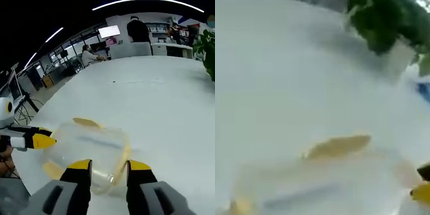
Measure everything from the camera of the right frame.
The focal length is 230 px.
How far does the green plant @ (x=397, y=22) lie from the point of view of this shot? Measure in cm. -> Around 58.8 cm.
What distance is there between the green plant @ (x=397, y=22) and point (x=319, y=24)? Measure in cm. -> Around 34.7 cm.
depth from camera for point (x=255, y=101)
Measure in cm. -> Around 31.3 cm.
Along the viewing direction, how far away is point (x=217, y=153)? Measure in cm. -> Around 21.8 cm.
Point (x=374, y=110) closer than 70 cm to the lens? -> Yep.
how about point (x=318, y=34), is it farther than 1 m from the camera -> Nope.
